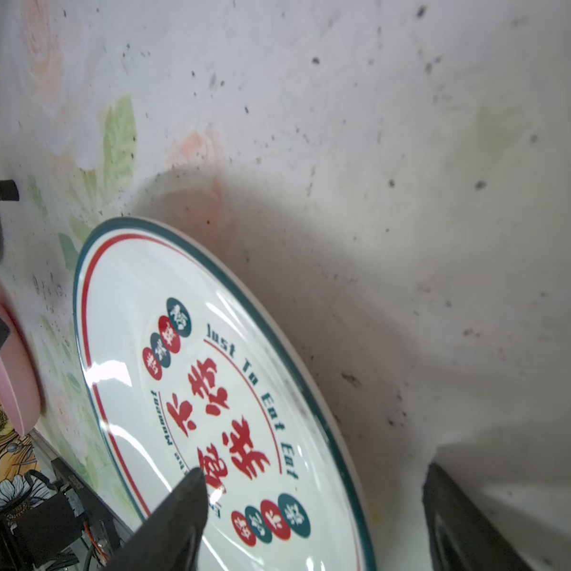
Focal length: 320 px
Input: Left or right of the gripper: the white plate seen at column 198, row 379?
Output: left
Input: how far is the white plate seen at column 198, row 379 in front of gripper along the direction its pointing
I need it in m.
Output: 0.049 metres
